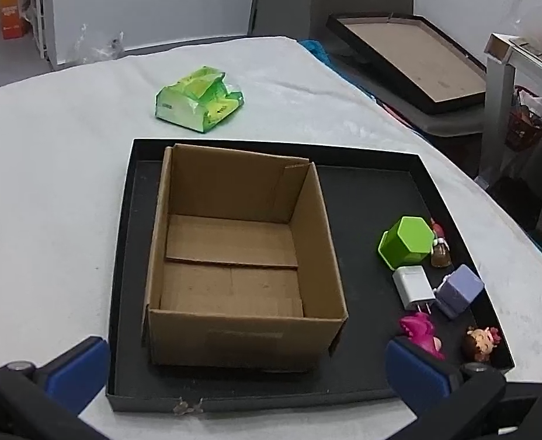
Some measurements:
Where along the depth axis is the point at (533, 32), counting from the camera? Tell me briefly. Maybe 568 mm.
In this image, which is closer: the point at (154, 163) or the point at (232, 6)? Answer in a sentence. The point at (154, 163) is in front.
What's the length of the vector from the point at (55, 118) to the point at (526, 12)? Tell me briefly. Approximately 771 mm.
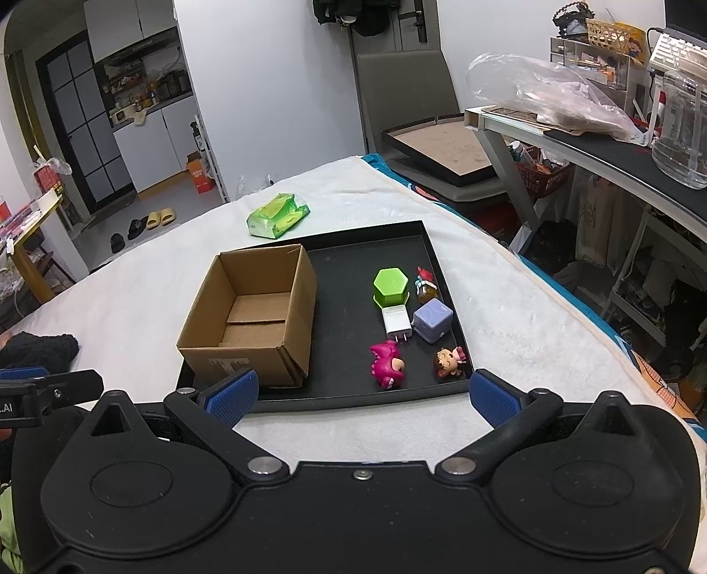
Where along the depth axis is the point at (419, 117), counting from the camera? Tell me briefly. Maybe 1084 mm.
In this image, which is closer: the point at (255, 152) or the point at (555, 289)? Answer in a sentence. The point at (555, 289) is in front.
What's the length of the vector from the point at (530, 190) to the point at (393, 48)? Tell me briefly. Approximately 1092 mm.
